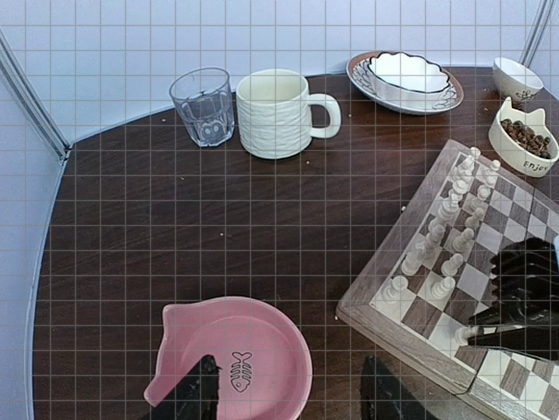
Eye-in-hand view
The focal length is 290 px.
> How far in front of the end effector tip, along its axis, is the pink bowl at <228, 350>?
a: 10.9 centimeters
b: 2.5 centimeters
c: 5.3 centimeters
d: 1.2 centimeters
a
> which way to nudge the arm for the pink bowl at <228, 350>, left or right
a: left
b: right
a
